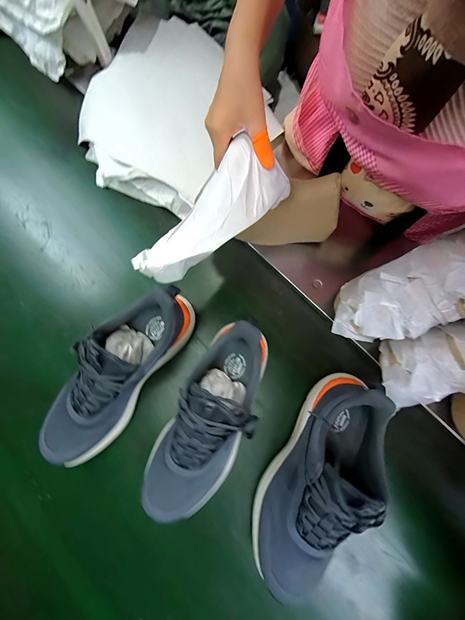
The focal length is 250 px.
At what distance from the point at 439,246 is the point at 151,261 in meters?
0.358

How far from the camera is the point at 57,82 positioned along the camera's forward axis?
0.590m

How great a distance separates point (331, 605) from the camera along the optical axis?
1.256 feet

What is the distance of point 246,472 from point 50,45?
94.9 cm

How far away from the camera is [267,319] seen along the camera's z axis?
496 millimetres

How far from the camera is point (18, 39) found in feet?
1.922

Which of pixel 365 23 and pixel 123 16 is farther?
pixel 123 16

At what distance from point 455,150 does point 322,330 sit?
32.3cm

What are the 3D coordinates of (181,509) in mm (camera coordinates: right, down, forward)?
(-75, 290, 369)

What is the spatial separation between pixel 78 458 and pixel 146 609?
0.851 ft

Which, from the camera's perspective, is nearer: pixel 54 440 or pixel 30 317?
pixel 54 440

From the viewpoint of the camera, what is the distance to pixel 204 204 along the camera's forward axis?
289 mm

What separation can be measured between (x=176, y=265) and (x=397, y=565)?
59.9 centimetres

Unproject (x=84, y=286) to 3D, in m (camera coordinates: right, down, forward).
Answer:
(-0.299, -0.047, 0.513)

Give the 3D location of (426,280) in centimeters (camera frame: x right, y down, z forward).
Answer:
(23.6, -3.6, 30.9)

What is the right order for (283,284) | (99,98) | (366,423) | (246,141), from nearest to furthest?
(246,141) → (366,423) → (283,284) → (99,98)

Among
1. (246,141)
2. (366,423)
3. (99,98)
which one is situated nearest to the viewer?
(246,141)

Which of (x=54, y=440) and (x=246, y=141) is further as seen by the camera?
(x=54, y=440)

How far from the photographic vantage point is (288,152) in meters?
0.556

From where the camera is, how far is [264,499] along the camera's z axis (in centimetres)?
39.4

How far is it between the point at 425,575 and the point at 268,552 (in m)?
0.301

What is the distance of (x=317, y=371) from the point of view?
0.458 meters

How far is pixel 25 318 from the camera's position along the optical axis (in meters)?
0.501
